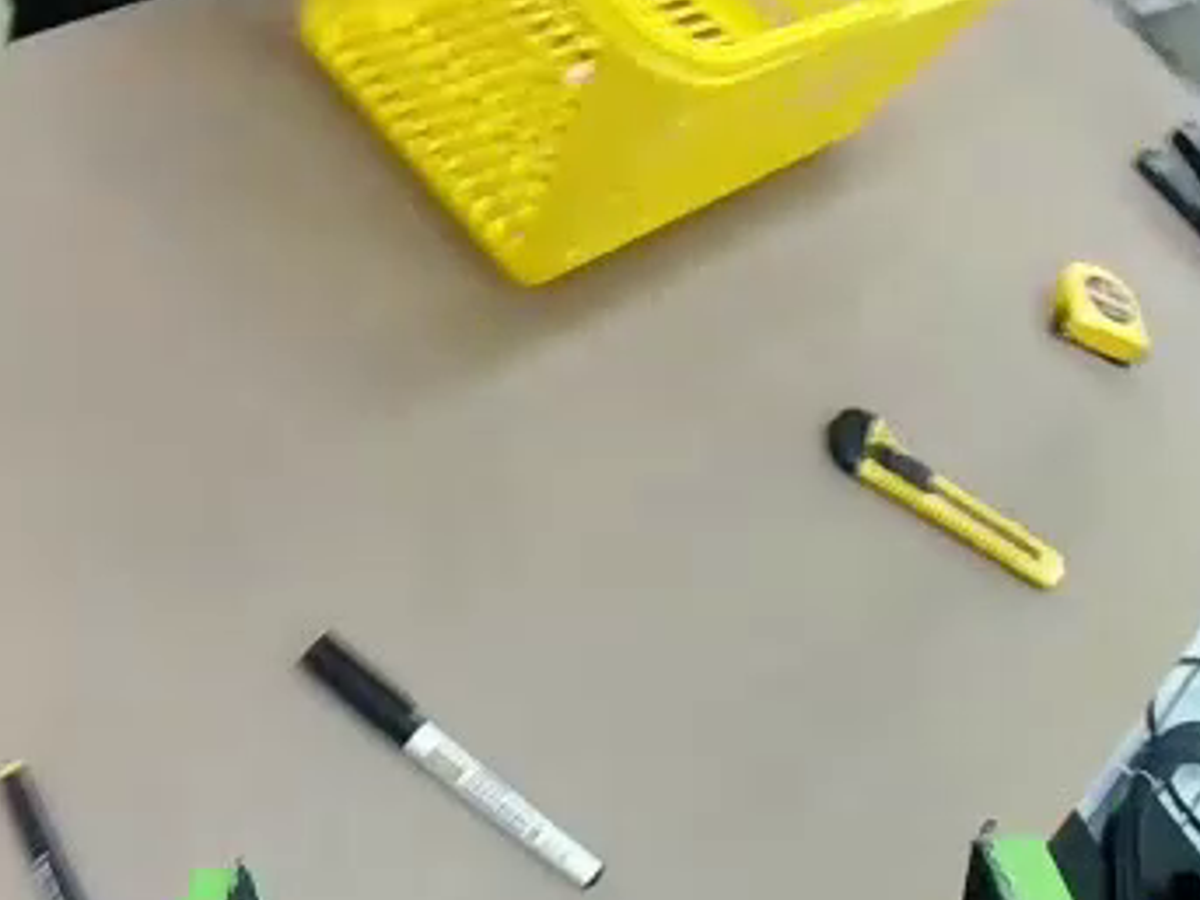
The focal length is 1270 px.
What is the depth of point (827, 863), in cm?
50.1
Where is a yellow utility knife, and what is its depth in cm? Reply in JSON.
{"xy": [942, 499], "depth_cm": 61.5}
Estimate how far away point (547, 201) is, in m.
0.516
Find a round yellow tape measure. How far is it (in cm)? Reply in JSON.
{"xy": [1096, 313], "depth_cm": 72.0}
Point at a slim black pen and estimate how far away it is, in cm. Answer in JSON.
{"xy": [64, 887], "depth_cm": 38.4}
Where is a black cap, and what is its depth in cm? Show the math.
Pixel: (362, 684)
Edges: (309, 645), (414, 732)
Span in the image = √((414 - 309)² + (732 - 645)²) = 136 px
True span ≈ 5.0 cm
Distance from the camera = focal length · true span / span in the image = 1270 · 5.0 / 136 = 46.7 cm
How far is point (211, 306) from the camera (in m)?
0.522
